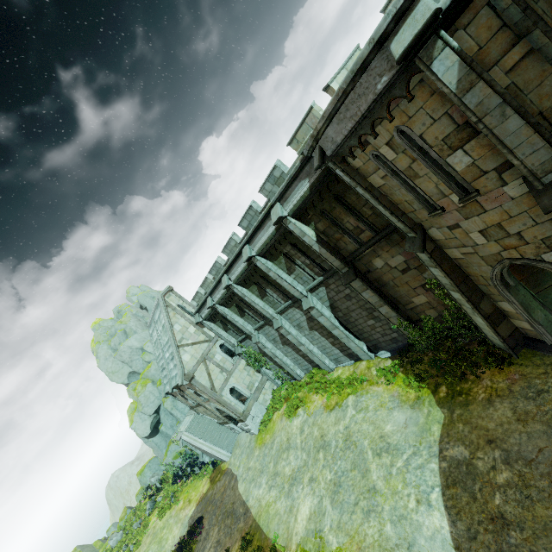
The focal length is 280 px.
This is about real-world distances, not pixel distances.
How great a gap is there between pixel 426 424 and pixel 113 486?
9072cm

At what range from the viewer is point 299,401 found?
19.3m

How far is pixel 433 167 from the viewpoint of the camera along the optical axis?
274 inches

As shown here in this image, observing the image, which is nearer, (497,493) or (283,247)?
(497,493)

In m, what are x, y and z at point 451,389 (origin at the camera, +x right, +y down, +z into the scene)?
(7.00, 4.52, 11.01)

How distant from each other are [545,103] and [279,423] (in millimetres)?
21371

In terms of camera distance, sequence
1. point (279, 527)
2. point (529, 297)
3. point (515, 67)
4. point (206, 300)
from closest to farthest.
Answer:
point (515, 67) → point (529, 297) → point (279, 527) → point (206, 300)

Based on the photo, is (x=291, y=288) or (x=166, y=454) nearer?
(x=291, y=288)

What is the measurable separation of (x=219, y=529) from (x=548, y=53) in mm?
25947

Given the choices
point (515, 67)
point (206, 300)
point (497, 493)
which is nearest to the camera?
point (515, 67)

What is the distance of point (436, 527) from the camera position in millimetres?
8188

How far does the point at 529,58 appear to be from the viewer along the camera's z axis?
5043 mm

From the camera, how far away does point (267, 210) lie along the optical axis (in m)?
13.2

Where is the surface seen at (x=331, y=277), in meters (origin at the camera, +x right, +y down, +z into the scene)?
(2.93, 0.07, 14.55)

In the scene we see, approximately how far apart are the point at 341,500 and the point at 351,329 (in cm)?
797

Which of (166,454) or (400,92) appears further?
(166,454)

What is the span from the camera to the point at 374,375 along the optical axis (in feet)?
49.8

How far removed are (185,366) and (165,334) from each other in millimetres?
3803

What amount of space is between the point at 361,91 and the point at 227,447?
91.5 feet

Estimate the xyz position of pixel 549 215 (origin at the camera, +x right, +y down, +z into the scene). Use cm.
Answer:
(631, -140, 636)

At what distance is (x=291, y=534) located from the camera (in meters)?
12.7

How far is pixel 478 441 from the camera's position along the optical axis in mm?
9016

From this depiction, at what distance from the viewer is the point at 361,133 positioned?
7.27 metres
